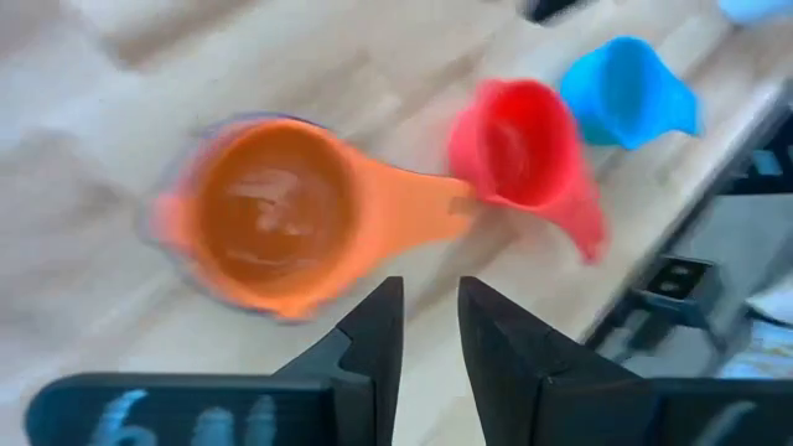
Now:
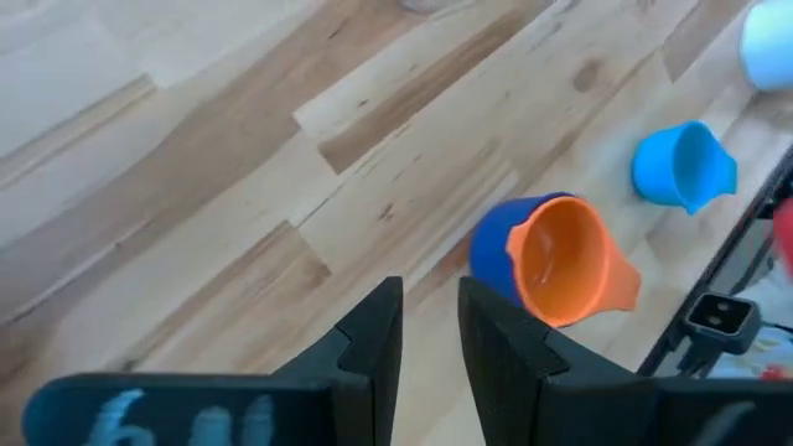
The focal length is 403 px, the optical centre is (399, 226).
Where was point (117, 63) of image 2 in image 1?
out of view
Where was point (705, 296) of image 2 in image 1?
[667, 261]
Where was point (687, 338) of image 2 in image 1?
[640, 312]
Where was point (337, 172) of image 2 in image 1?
[125, 70]
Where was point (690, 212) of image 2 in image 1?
[629, 150]
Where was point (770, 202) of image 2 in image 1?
[750, 157]
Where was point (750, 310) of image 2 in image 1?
[707, 270]
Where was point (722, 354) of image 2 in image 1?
[677, 328]
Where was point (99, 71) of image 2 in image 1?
out of view
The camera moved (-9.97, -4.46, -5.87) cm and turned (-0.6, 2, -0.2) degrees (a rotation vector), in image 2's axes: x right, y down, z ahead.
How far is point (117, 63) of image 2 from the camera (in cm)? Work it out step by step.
Same point in image 1: out of view, so can't triangulate
Estimated depth ~ 19.4 cm
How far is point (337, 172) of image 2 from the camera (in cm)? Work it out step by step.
Same point in image 1: (125, 70)
Lens distortion: small
Without the rotation = (125, 70) rotated by (0.6, -2, 0.2) degrees = (103, 60)
Parallax in x = 103 - 337 = -234 px
Pixels from centre = 103 - 399 = -296 px
Depth = (focal length * move right - pixels from centre * move ahead) / parallax = (403 * (-9.97) - (-296) * (-5.87)) / (-234) = (-4017.91 - 1737.52) / (-234) = -5755.43 / (-234) = 24.6 cm
